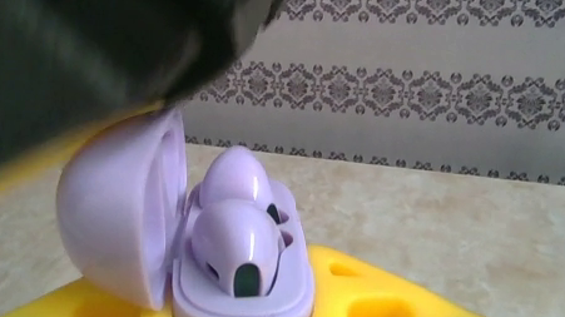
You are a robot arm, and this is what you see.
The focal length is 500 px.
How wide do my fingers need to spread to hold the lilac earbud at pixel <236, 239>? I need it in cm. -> 1.3
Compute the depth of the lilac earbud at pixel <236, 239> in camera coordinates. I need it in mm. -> 67
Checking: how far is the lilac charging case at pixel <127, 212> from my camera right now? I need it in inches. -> 2.5
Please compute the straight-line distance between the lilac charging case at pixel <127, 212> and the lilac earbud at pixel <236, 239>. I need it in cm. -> 1.5
